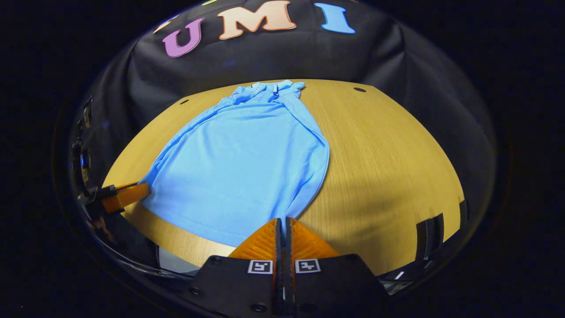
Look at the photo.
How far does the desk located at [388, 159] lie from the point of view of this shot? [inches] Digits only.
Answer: 7.7
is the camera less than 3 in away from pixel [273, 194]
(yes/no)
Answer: No.
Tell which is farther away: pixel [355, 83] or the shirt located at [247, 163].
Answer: pixel [355, 83]
